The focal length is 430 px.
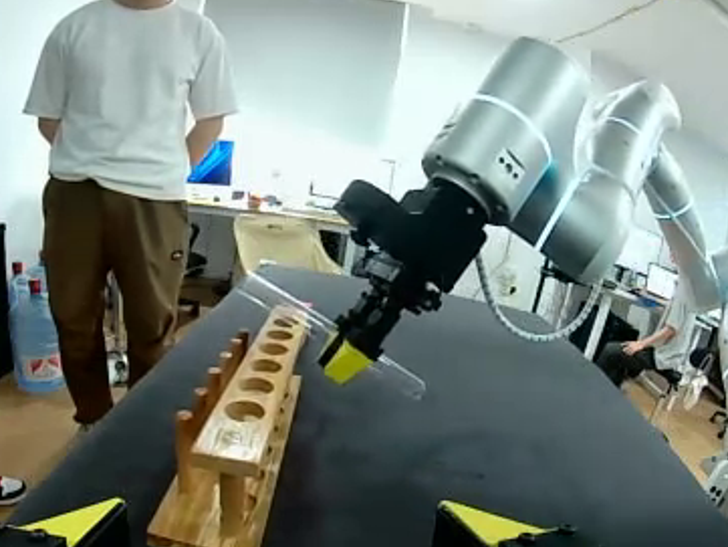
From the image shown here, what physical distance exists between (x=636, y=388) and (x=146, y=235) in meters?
3.499

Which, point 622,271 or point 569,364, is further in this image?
point 622,271

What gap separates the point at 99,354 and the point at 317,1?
276.1 centimetres

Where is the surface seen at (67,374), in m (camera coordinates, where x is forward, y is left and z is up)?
(1.042, 0.899, -0.282)

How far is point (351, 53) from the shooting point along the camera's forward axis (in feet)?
8.884

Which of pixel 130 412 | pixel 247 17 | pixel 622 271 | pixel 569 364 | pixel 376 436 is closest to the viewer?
pixel 130 412

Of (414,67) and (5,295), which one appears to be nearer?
(5,295)

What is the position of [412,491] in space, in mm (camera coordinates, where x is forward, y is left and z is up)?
(305, -44, -169)

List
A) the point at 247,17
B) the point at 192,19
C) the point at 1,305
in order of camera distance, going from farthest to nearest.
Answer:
the point at 247,17, the point at 1,305, the point at 192,19

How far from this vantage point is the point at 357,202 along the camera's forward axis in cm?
33.0

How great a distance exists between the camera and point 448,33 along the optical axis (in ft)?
8.719

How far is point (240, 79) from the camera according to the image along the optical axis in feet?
9.052

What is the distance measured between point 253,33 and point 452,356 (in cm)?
293.0

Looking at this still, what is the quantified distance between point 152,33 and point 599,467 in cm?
122.9

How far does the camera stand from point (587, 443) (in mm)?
441

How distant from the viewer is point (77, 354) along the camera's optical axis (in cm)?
101.9

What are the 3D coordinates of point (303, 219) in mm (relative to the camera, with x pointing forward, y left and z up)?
(2420, 338, 316)

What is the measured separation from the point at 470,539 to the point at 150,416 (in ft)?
1.078

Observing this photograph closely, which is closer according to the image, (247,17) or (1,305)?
(1,305)

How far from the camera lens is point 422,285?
34.3 cm

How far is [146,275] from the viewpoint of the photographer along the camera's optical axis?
1.028 m

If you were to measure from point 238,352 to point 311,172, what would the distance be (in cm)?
265.9

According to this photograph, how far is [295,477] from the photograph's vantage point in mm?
292
